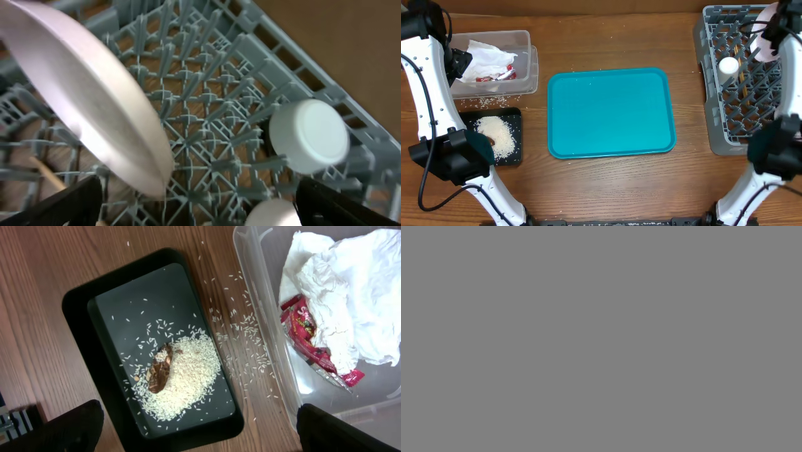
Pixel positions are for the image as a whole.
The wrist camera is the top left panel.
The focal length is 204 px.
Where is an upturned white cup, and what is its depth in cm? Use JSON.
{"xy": [309, 134], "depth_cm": 28.0}
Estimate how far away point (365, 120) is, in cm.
32.8
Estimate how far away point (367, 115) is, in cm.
32.5
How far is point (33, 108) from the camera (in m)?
0.24
